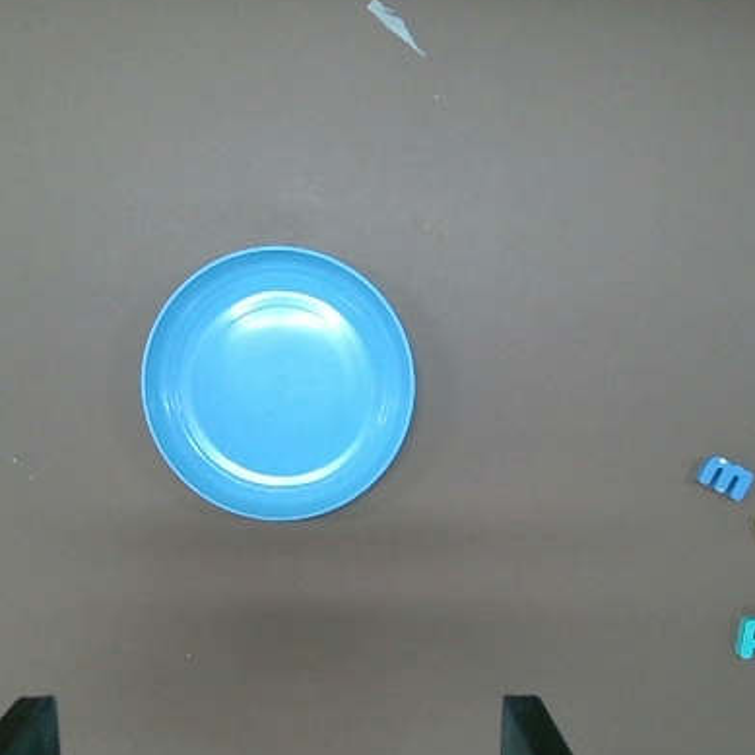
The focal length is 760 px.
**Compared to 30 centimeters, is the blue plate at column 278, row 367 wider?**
nope

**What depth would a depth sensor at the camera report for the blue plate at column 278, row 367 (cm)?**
55.9 centimeters

